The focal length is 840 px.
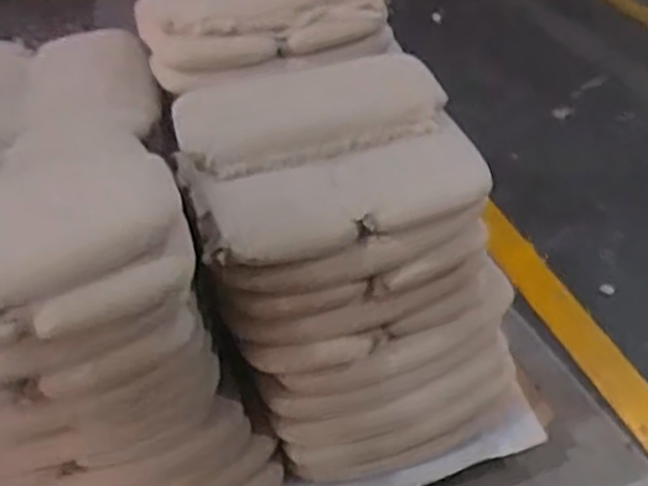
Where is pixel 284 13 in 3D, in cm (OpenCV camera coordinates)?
(-6.8, -42.0, 157.0)

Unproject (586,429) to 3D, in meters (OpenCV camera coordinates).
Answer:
(0.551, 0.395, 1.706)

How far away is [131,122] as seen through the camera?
1.630 metres

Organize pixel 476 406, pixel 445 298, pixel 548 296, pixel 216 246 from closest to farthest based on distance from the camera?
pixel 216 246 → pixel 445 298 → pixel 476 406 → pixel 548 296

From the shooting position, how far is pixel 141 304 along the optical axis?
1146 mm

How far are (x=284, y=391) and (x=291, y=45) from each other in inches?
24.93

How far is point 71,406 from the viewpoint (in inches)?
48.34

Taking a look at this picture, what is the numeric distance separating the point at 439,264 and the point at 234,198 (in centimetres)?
34.5

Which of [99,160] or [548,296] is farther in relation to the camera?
[548,296]

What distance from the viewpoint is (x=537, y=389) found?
168.4 cm

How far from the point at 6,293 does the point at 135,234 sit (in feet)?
0.523

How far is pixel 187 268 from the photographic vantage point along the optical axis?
43.85 inches

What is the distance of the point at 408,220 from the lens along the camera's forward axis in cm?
131.5

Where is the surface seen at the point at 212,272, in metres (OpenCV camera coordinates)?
(-0.158, 0.043, 1.274)

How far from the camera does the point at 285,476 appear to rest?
4.954 ft

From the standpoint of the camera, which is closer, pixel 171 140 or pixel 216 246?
pixel 216 246

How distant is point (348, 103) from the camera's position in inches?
58.29

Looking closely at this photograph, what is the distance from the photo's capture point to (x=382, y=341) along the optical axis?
1.410 m

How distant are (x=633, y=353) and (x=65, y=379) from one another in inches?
54.06

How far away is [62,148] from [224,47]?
378 mm

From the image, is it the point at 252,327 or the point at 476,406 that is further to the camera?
the point at 476,406

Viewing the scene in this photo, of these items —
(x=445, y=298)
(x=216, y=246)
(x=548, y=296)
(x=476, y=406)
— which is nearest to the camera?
(x=216, y=246)

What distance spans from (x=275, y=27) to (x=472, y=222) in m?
0.550
